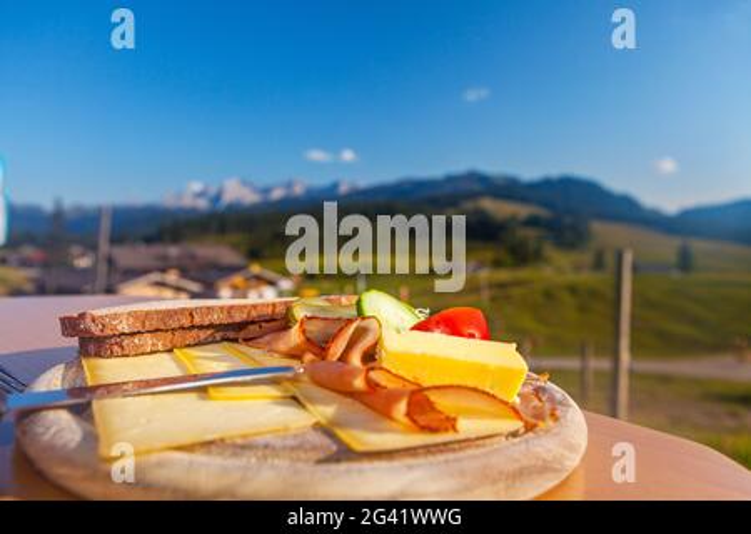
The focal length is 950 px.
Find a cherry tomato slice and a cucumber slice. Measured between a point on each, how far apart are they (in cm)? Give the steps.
Cherry tomato slice: at (456, 322), depth ~ 51.2 cm
Cucumber slice: at (319, 309), depth ~ 54.5 cm
Difference in the image plane ~ 7.6 cm
Depth difference = 54.5 - 51.2 = 3.3 cm
Total distance = sqrt(difference in the image plane**2 + depth difference**2) = sqrt(7.6**2 + 3.3**2) = 8.3 cm
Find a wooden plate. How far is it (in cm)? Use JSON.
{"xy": [302, 463], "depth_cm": 36.1}
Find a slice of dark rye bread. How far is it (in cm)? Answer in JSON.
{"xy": [174, 316], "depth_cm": 51.0}
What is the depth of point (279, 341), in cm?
50.2
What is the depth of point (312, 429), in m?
0.388
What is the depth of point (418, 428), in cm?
38.5
